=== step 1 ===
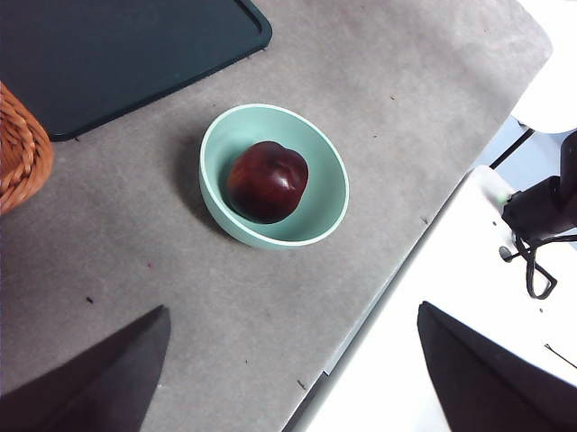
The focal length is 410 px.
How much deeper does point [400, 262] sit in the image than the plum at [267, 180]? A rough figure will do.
0.10 m
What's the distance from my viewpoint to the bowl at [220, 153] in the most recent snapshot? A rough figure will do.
0.33 m
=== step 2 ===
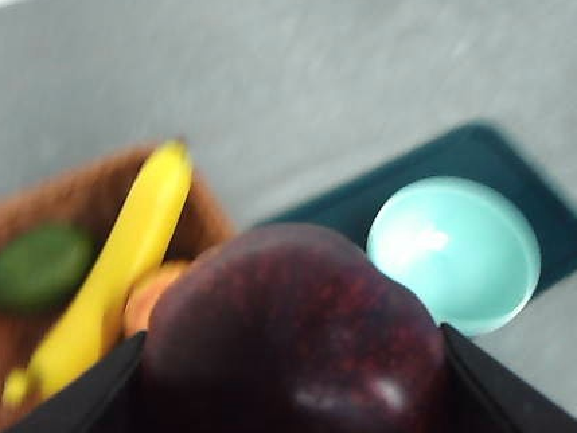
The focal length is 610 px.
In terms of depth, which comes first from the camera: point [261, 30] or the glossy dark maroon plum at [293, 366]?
the glossy dark maroon plum at [293, 366]
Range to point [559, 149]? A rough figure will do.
0.58 m
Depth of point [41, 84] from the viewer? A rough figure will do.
0.58 m
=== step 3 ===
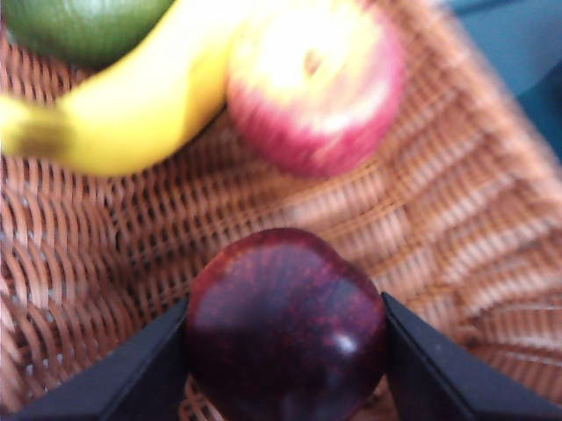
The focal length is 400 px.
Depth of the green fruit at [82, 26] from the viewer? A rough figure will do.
0.17 m
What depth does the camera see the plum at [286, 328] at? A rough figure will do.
0.09 m
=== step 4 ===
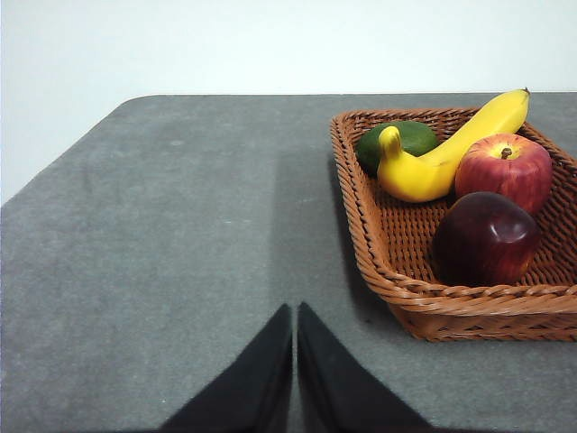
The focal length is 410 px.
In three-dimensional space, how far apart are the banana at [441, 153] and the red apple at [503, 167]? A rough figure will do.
0.07 m
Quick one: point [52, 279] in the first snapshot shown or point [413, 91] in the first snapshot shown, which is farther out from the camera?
point [413, 91] in the first snapshot shown
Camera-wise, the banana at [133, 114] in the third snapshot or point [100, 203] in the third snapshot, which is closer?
the banana at [133, 114] in the third snapshot
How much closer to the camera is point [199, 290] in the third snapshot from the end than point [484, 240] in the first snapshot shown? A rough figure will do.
0.36 m
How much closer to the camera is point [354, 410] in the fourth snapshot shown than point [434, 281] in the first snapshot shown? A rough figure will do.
0.34 m
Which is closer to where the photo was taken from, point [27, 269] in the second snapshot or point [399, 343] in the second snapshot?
point [399, 343] in the second snapshot
